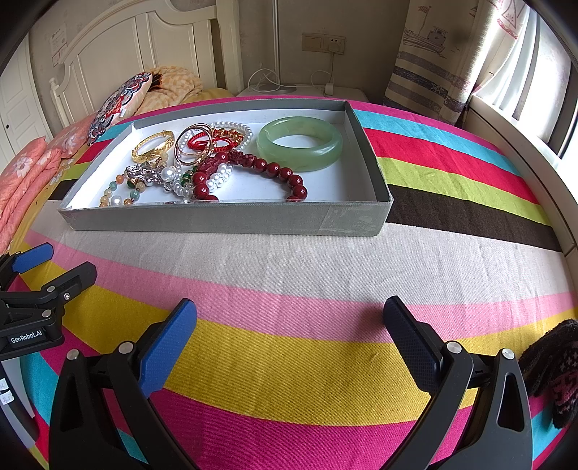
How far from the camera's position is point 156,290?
122 mm

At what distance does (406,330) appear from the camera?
0.082 metres

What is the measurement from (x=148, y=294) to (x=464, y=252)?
0.739 ft

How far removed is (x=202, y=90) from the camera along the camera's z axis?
2.639 feet

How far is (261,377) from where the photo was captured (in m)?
0.094

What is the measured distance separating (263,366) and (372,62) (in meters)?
1.033

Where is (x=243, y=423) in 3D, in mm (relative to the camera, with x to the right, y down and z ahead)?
(-21, 89, 79)

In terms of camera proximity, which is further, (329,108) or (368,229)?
(329,108)

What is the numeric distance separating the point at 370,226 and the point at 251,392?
0.115 metres

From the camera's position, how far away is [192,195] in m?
0.152

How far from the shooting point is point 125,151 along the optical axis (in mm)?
225

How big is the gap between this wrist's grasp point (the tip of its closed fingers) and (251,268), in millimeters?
30

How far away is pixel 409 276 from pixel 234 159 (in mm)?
157

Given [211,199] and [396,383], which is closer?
[396,383]

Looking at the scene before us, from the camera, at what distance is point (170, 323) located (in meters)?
0.083

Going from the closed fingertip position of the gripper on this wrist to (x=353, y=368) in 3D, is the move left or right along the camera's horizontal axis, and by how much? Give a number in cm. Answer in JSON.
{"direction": "right", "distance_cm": 3.2}

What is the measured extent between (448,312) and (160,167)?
0.863ft

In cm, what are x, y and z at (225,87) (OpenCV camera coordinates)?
(-28.0, -68.4, 80.4)

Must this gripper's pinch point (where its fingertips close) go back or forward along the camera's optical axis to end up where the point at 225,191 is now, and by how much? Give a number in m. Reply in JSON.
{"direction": "forward", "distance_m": 0.035}

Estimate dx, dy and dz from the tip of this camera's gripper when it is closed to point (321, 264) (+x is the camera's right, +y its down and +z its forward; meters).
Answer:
(0.019, -0.022, 0.002)

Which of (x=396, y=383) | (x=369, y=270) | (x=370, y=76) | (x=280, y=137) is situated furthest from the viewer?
(x=370, y=76)

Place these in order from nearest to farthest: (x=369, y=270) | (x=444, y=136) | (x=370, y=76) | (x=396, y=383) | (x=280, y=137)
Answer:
(x=396, y=383), (x=369, y=270), (x=280, y=137), (x=444, y=136), (x=370, y=76)

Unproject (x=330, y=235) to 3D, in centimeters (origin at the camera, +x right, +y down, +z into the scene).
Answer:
(2.7, -0.3, 14.2)

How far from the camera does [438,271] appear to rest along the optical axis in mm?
124

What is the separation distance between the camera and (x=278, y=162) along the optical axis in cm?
17.1

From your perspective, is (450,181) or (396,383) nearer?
(396,383)

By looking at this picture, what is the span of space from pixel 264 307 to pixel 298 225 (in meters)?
0.052
